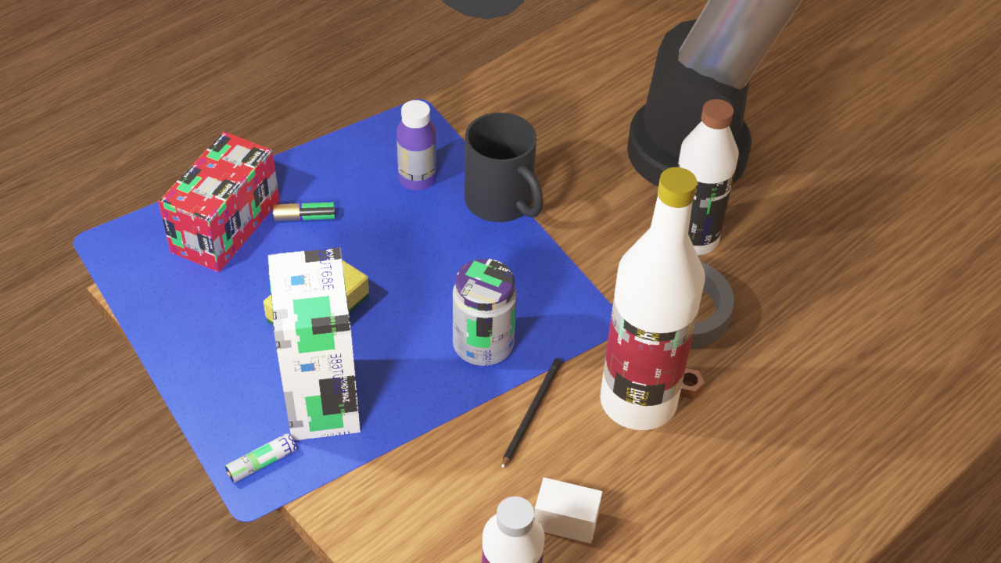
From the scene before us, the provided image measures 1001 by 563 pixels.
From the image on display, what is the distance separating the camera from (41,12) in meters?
2.790

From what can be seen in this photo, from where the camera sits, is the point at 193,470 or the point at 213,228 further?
the point at 193,470

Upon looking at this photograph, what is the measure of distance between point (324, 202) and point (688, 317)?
465 millimetres

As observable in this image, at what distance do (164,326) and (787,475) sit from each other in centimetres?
63.2

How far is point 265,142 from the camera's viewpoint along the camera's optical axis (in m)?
2.551

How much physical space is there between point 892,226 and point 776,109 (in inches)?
8.42

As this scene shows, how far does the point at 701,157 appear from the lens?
1331mm

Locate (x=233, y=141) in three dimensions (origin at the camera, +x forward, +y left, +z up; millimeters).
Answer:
(1411, 283, 149)

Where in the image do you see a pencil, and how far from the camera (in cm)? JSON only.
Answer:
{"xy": [531, 411], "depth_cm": 128.0}

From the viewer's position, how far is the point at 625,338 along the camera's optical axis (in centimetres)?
119.2

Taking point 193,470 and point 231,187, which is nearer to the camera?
point 231,187

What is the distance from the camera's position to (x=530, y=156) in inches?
55.15

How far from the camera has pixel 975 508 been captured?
2061 millimetres

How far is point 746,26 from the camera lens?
1.335 m

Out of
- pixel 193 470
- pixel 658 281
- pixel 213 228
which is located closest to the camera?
pixel 658 281

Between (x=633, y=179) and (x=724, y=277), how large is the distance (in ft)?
0.613

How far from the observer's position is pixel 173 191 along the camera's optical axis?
1.360 meters

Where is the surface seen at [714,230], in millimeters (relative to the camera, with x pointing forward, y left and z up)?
(1407, -226, 54)
